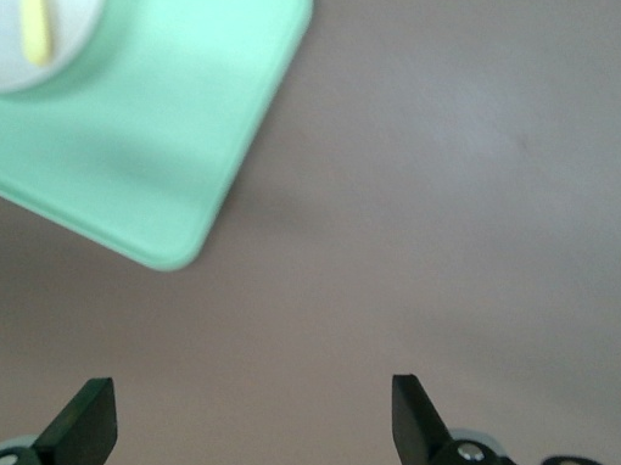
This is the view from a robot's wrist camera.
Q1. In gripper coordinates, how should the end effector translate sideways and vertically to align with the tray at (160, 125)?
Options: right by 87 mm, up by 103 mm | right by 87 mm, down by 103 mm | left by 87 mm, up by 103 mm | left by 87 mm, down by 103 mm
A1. left by 87 mm, up by 103 mm

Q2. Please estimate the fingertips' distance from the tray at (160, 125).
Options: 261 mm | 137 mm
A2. 261 mm

